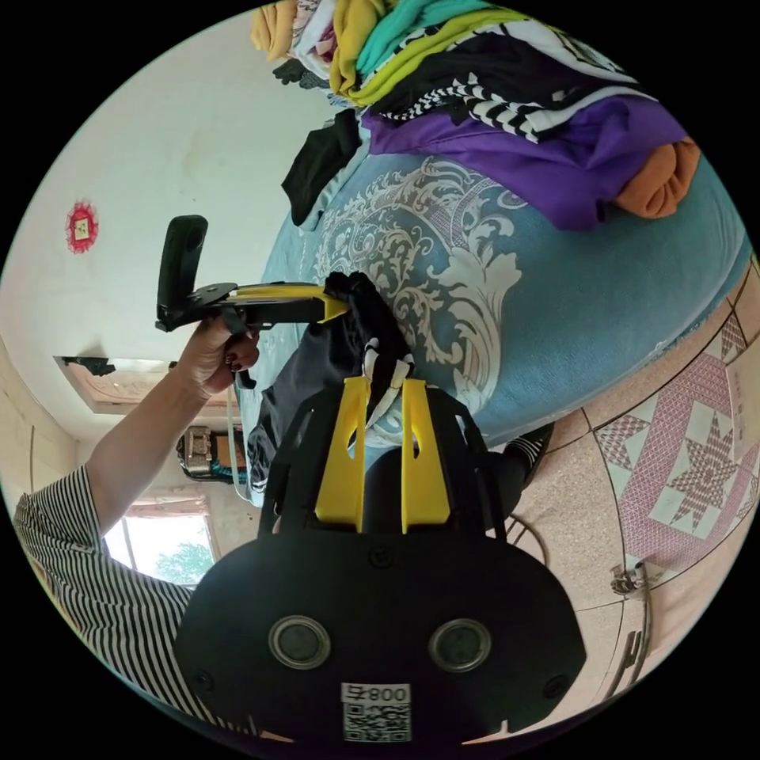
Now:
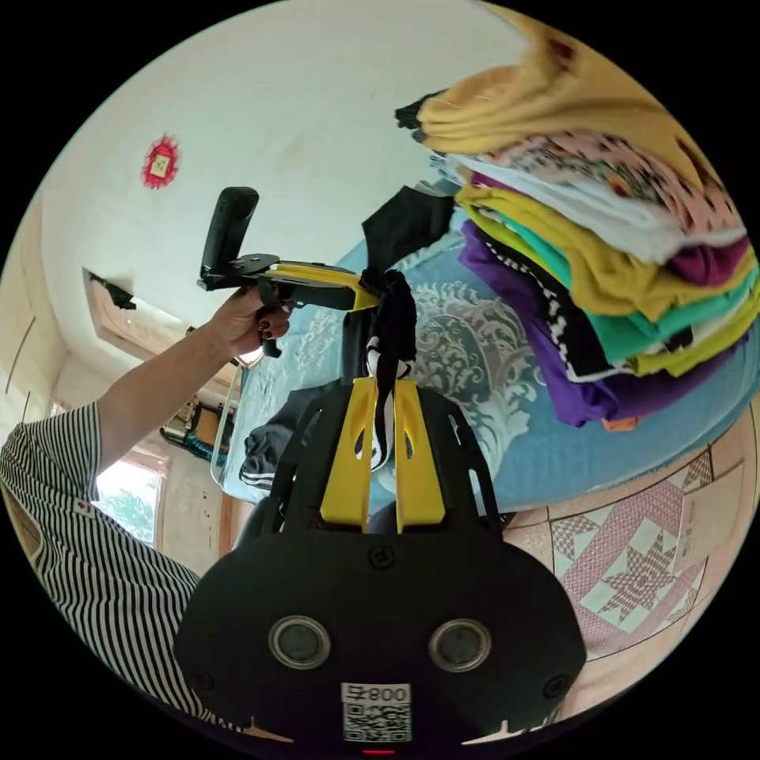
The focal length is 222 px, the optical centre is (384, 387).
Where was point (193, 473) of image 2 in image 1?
[232, 500]
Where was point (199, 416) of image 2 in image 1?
[215, 444]
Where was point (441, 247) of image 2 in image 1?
[358, 160]
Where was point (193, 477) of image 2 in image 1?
[234, 504]
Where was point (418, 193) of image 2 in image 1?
[324, 130]
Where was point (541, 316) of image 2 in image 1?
[464, 118]
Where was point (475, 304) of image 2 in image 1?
[402, 182]
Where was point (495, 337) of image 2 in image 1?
[434, 198]
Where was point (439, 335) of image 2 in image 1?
[374, 234]
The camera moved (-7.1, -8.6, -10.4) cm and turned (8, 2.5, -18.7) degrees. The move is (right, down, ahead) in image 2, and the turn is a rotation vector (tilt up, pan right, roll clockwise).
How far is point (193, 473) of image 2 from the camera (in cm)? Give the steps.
In image 1: (232, 500)
Lens distortion: too large to triangulate
Estimated depth ~ 257.0 cm
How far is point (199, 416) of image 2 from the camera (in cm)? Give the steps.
In image 1: (215, 444)
Lens distortion: too large to triangulate
Estimated depth ~ 237.4 cm
